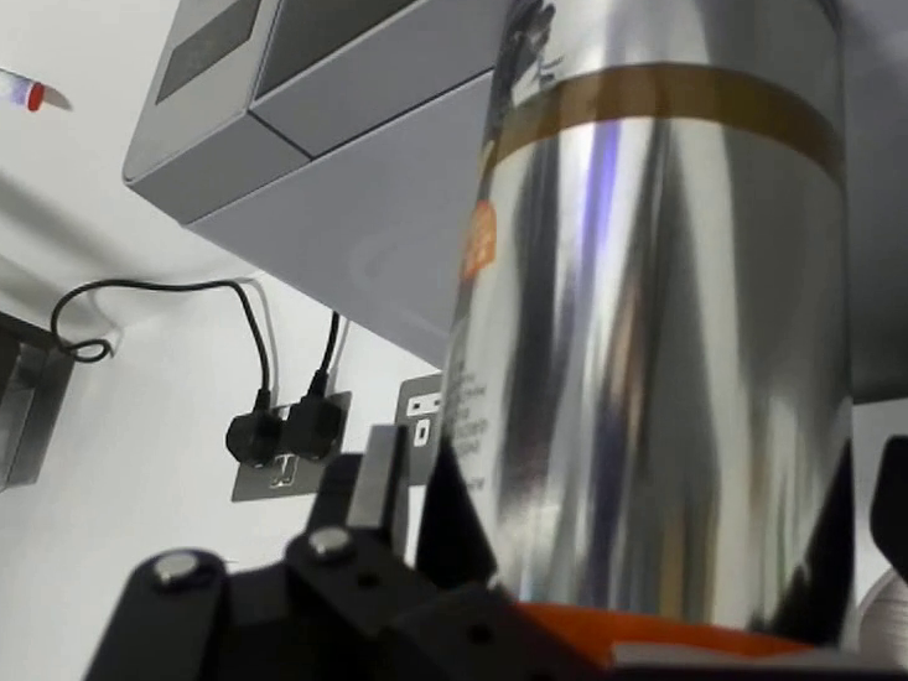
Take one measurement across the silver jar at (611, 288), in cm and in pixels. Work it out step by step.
True size ≈ 6.9 cm
Edge pixels: (458, 288), (846, 288)
Size in pixels = 846 - 458 = 388 px
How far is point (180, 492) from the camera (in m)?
0.866
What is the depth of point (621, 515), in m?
0.124
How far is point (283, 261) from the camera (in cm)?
30.7
